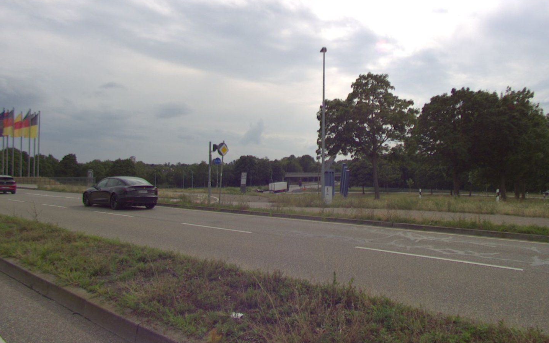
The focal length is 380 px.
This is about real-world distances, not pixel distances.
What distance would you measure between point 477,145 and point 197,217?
30.1 metres

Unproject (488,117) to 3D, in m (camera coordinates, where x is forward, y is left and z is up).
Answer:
(33.10, -18.96, 4.66)

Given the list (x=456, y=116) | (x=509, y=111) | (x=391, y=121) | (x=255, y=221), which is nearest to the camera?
(x=255, y=221)

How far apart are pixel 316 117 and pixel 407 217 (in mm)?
21698

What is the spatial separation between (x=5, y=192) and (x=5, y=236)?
28.4 meters

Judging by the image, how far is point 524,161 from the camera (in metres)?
44.4

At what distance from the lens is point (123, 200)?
16.0m

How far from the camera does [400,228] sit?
37.3ft

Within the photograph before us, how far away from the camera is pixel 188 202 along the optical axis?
19.3m

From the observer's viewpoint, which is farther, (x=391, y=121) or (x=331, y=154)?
(x=331, y=154)

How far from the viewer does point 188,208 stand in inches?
717

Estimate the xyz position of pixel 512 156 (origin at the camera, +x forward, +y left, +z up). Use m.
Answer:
(40.10, -25.51, 1.53)

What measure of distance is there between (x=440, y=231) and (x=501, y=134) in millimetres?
27714

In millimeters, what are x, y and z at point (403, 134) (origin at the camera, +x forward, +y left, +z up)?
(31533, -10807, 3004)

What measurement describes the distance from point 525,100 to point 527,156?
720 centimetres

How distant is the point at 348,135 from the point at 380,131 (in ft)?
8.53

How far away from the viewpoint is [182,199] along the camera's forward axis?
19756mm

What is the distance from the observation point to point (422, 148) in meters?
36.1

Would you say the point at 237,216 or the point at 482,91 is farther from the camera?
the point at 482,91

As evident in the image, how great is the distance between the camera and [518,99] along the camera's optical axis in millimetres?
41186

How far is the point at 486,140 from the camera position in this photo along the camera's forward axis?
110 ft

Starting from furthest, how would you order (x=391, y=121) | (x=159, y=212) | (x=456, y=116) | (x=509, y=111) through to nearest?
1. (x=456, y=116)
2. (x=509, y=111)
3. (x=391, y=121)
4. (x=159, y=212)

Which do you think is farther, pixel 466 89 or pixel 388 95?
pixel 466 89
